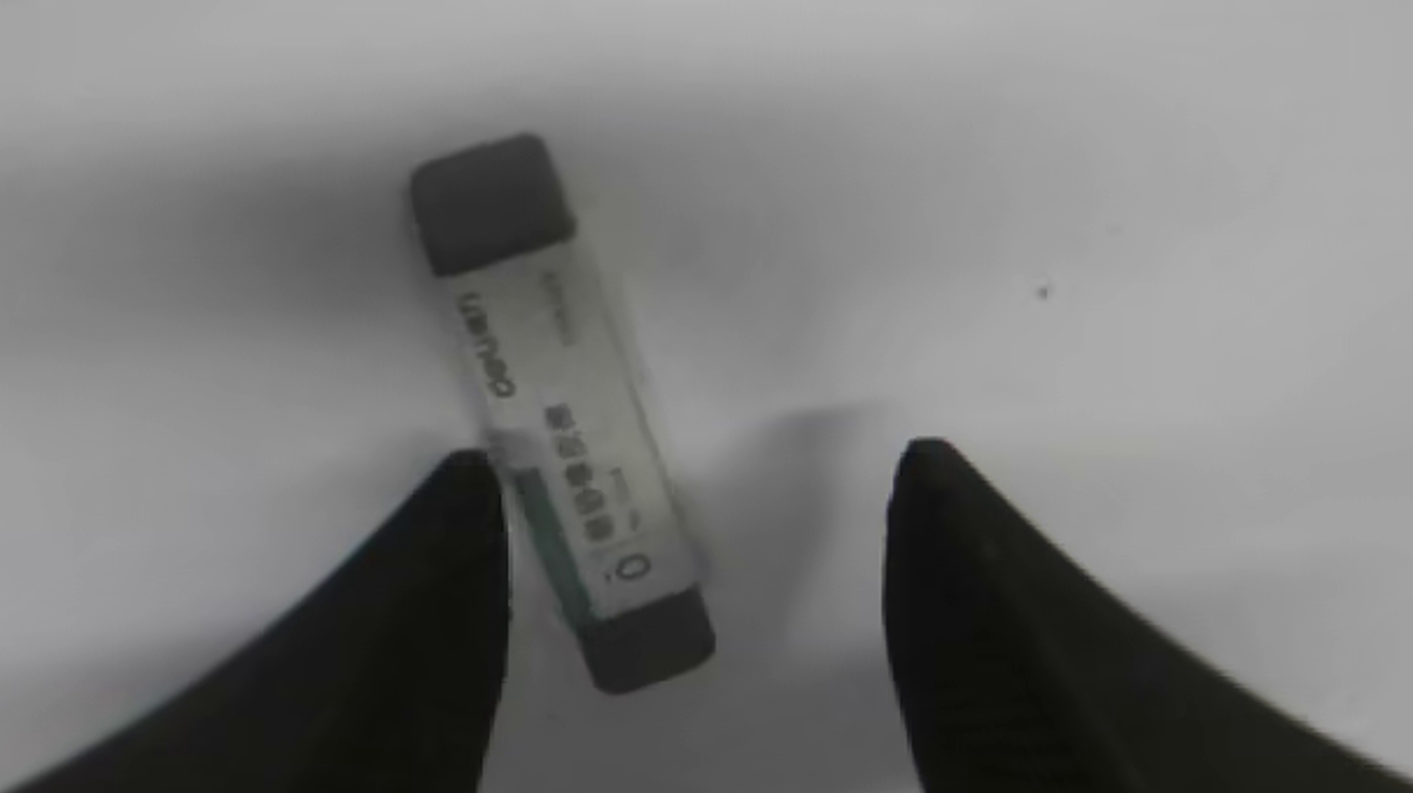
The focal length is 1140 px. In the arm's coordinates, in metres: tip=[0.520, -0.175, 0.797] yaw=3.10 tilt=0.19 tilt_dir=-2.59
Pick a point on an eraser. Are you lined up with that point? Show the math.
Eraser: pixel (565, 409)
Spot straight below the gripper: (699, 525)
Offset right in the picture: about -0.014 m
Offset up in the picture: about 0.014 m
Picture right, in the arm's axes = (cos(yaw), sin(yaw)) = (cos(3.10), sin(3.10)) = (-0.999, 0.042)
Picture up, in the arm's axes = (-sin(yaw), cos(yaw)) = (-0.042, -0.999)
Move = offset right * picture right + offset up * picture up = -0.014 * (-0.999, 0.042) + 0.014 * (-0.042, -0.999) = (0.013, -0.015) m
Target = tip + move = (0.520, -0.175) + (0.013, -0.015) = (0.533, -0.190) m
Distance to move = sqrt(0.013^2 + (-0.015)^2) = 0.01985 m
Lined up (within 0.02 m)? 0.01985 < 0.02, so yes
